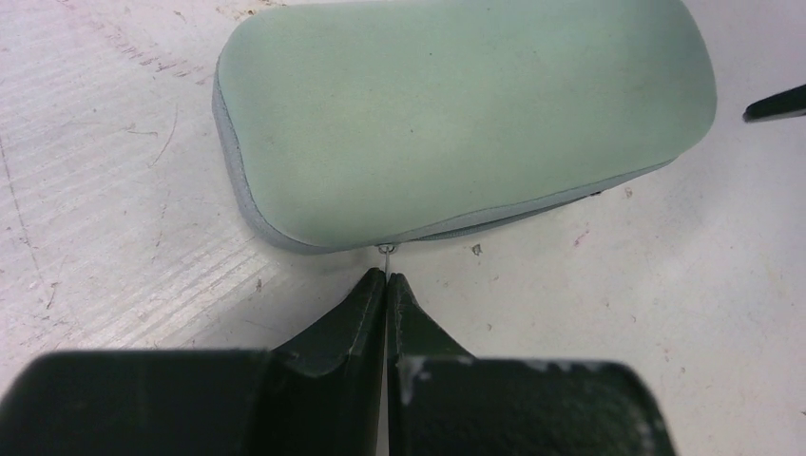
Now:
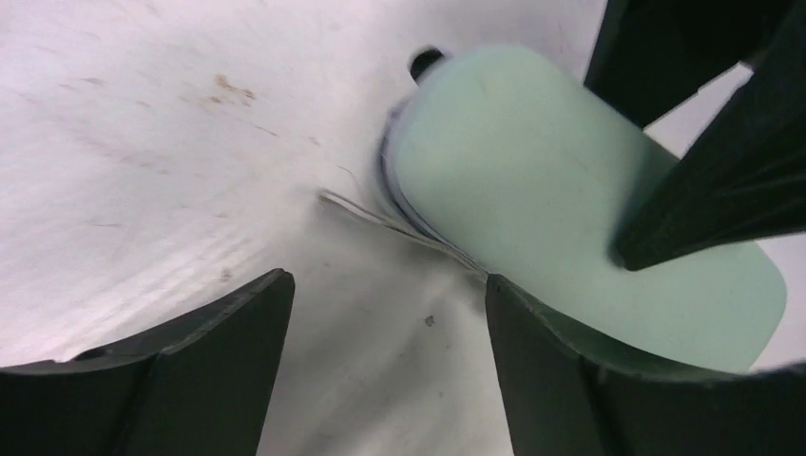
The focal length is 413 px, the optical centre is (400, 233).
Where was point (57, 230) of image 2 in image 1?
[98, 135]
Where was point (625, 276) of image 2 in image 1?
moved
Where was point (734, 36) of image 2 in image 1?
out of view
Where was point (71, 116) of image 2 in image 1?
[109, 23]
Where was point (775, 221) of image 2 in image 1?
moved
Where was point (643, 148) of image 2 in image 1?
moved
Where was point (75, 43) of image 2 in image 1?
out of view
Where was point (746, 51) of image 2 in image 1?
out of view
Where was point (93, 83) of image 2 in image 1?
out of view
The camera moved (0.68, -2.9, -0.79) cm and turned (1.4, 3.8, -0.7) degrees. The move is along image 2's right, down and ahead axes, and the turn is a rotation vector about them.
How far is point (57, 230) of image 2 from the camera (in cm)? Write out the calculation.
In image 1: (98, 135)
Lens distortion: small
Without the rotation = (98, 135) rotated by (-1.4, -3.8, 0.7) degrees = (57, 137)
Parallax in y = 137 - 230 = -93 px
Pixels from centre = 137 - 233 = -96 px
Depth = (focal length × move down - pixels from centre × move ahead) / parallax = (413 × (-2.9) - (-96) × (-0.79)) / (-93) = (-1197.7 - 75.84) / (-93) = -1273.54 / (-93) = 13.7 cm
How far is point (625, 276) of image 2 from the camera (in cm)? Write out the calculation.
In image 1: it moved, so can't triangulate
Depth by eye ≈ 14.5 cm
